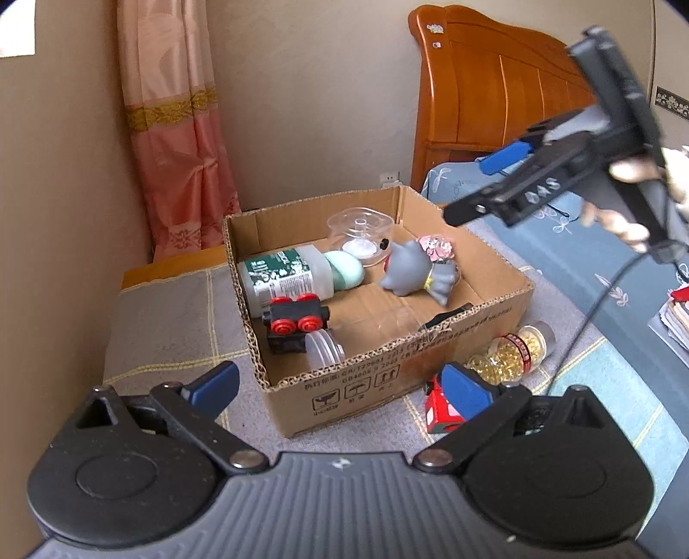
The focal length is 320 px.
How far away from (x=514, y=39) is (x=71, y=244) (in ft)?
5.014

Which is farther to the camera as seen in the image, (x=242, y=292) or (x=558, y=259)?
(x=558, y=259)

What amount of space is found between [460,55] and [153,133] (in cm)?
99.7

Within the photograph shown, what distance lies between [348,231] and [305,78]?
827 mm

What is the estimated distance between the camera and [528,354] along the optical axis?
0.800 feet

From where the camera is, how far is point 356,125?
1053 mm

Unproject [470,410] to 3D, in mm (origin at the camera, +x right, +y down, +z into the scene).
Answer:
(48, 45, 105)

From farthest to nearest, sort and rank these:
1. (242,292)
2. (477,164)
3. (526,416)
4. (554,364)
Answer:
(477,164), (554,364), (242,292), (526,416)

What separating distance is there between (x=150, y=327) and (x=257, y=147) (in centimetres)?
85.7

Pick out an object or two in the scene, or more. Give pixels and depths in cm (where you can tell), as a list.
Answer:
- pink keychain [435, 247]
- clear container [359, 232]
- black-and-red train car [293, 323]: 24.2 cm
- mint case [344, 270]: 33.4 cm
- white-and-green bottle [283, 275]: 28.4 cm
- red toy car [443, 413]: 22.1 cm

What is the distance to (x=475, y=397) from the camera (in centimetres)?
10.2

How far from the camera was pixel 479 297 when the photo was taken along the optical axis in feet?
1.095

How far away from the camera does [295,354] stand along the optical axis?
0.271m

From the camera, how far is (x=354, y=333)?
0.293m

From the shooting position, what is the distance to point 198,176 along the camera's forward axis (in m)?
0.679

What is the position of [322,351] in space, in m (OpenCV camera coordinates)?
(-0.013, 0.044, 0.219)

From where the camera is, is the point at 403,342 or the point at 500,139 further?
the point at 500,139

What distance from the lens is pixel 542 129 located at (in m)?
0.206
